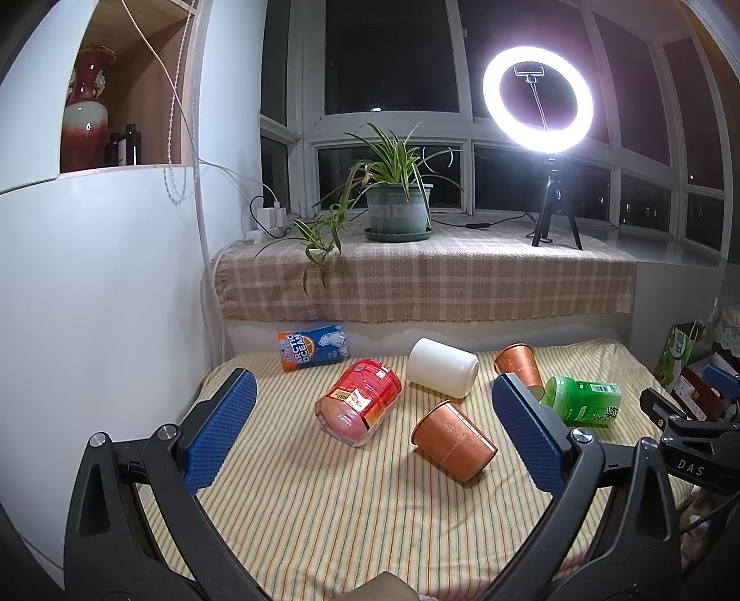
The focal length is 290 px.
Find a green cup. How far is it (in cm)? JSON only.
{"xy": [584, 401], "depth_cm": 27.7}
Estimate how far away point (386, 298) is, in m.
0.495
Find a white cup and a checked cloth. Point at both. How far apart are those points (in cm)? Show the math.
White cup: at (443, 372), depth ≈ 38.1 cm
Checked cloth: at (426, 282), depth ≈ 48.1 cm
Gap in the image plane ≈ 12.9 cm
Depth gap = 48.1 - 38.1 = 10.0 cm
Straight-line distance = √(gap in the image plane² + depth gap²) = √(12.9² + 10.0²) = 16.3 cm
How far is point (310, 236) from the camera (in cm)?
44.8
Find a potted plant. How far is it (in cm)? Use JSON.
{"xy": [397, 208], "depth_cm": 53.4}
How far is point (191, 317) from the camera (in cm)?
45.4
